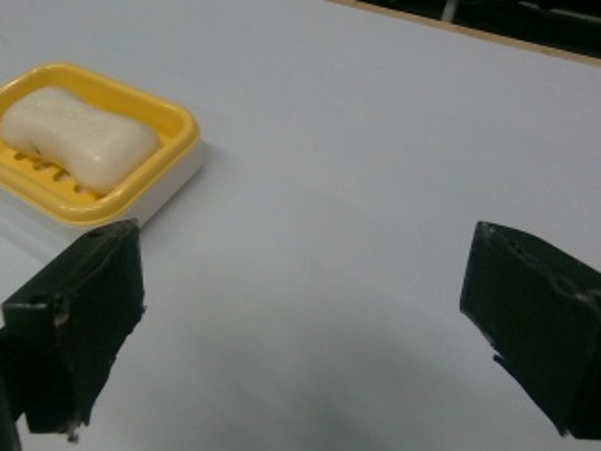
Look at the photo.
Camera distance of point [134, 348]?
17.8 cm

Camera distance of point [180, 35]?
35.6 cm

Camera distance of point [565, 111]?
31.2 cm

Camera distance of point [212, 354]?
18.0 cm

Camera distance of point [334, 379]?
17.8 cm

